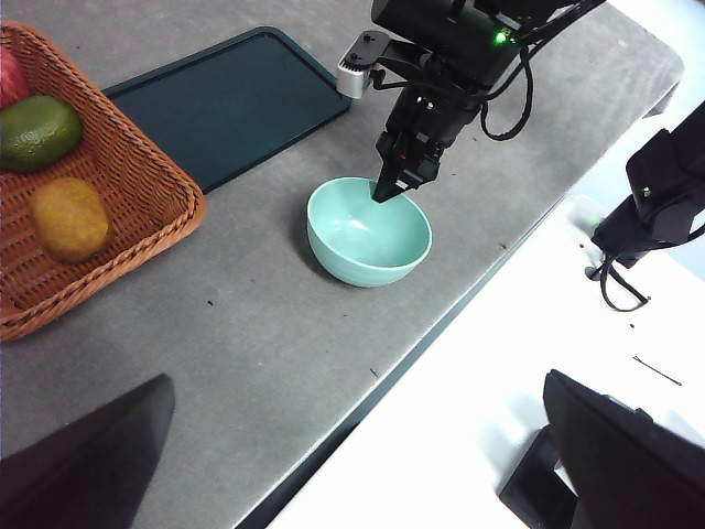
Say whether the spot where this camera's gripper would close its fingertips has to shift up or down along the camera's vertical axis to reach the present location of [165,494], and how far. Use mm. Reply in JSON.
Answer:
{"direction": "down", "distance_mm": 136}

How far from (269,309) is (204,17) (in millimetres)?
409

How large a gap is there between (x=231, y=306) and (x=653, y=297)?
1.503ft

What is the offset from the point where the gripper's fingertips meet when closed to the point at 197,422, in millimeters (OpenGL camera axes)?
(-128, -93, -269)

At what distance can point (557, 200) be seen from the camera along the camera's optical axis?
615mm

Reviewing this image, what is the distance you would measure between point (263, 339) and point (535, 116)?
1.609 feet

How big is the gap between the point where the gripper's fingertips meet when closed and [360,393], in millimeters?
321

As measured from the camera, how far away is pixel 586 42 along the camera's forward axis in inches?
32.12

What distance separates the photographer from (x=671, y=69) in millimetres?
837

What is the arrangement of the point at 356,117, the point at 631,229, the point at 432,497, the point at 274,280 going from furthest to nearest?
1. the point at 356,117
2. the point at 631,229
3. the point at 274,280
4. the point at 432,497

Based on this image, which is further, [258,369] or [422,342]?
[422,342]

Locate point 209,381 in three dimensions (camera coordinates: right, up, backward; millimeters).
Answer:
(-124, -95, -410)

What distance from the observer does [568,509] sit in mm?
409

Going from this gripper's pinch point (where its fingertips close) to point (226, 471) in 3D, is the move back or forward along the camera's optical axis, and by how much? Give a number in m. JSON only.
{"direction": "forward", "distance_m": 0.256}

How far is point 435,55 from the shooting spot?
381 millimetres

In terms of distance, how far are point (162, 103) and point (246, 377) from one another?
31.9 centimetres

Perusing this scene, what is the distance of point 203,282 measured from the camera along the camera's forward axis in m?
0.45

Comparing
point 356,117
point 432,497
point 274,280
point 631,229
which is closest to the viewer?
point 432,497

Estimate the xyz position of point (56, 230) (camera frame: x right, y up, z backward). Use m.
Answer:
(-0.236, 0.027, -0.389)

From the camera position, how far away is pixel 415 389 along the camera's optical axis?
1.468 ft

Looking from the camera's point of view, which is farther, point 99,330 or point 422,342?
point 422,342

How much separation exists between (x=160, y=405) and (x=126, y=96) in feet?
1.68

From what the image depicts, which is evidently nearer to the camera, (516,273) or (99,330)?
(99,330)

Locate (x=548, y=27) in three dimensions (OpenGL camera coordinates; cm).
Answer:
(13.0, 16.6, -35.1)

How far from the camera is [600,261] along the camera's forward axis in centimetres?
57.1

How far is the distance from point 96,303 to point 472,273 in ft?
1.17

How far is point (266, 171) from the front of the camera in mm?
533
